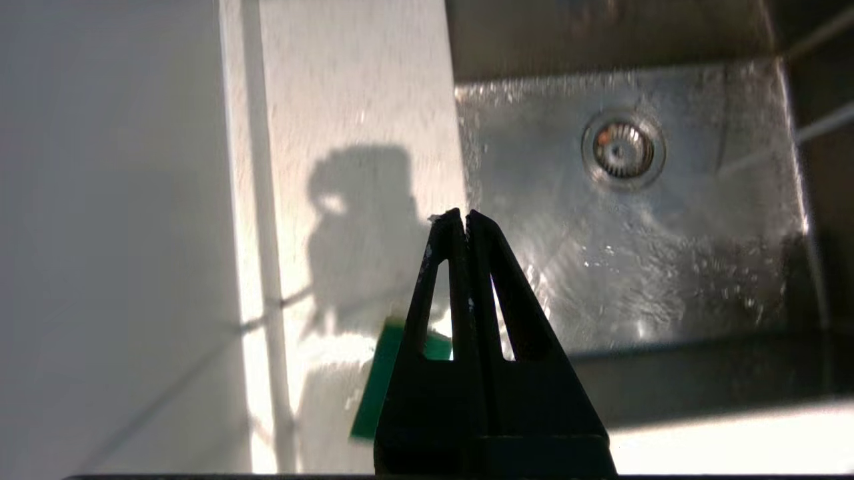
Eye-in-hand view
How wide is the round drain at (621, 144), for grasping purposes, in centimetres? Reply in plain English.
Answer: About 11.9 cm, judging by the image.
